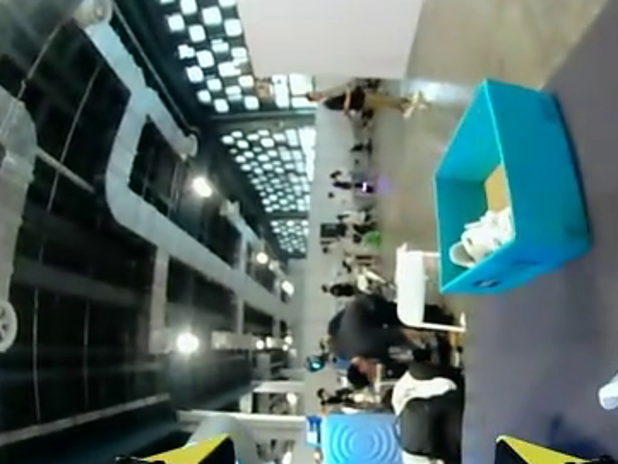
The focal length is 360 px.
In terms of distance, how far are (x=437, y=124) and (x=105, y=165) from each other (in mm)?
4867

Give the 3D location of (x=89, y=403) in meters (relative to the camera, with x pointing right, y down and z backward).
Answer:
(-3.532, 2.349, -4.379)

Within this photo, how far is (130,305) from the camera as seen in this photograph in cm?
579.4

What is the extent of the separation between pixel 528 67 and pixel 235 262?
6.906 metres

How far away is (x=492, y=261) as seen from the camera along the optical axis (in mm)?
506

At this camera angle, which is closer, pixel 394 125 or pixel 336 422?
pixel 336 422

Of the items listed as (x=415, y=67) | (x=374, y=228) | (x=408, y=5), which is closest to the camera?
(x=408, y=5)

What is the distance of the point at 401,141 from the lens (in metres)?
5.819

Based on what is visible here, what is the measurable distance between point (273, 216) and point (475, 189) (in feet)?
23.826

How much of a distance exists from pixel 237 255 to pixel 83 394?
442.1cm

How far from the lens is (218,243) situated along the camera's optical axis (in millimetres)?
7969

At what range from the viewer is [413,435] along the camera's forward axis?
1.470 m

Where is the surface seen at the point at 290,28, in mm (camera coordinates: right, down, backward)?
(-426, -3344, -5208)

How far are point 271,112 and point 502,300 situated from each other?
8.023 metres

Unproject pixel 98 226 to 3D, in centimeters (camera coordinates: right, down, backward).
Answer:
(-333.5, -25.7, -503.1)

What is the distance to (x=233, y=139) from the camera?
819.1 centimetres

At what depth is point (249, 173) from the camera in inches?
322.32

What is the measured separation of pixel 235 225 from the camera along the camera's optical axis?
7975 mm

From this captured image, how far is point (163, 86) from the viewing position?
6.383 m

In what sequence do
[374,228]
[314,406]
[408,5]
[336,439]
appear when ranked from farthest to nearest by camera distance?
[374,228] → [314,406] → [408,5] → [336,439]

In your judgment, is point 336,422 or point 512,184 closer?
point 512,184

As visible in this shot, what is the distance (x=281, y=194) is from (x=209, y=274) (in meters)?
2.359

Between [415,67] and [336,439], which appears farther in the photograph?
[415,67]
